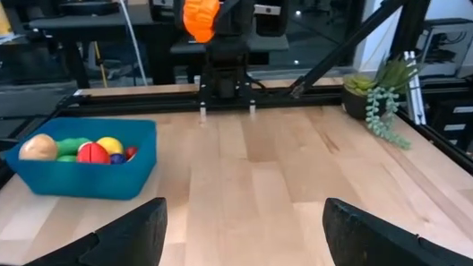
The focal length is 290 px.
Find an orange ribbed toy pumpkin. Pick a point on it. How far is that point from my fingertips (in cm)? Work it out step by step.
Where the fingertips would meet: pixel (247, 211), depth ≈ 11.0 cm
Orange ribbed toy pumpkin: pixel (196, 21), depth ≈ 32.5 cm
Ahead = object depth − fingertip depth = 32.5 − 11.0 = 21.5 cm
Right of the fingertips ≈ -3.7 cm
Down from the fingertips ≈ -17.5 cm
Total distance = √(ahead² + right² + down²) = √(21.5² + (-3.7)² + (-17.5)²) = 28.0 cm
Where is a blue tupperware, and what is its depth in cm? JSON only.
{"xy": [89, 180], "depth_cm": 38.7}
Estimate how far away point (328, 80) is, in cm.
71.1
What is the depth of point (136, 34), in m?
0.850
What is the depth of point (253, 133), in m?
0.548
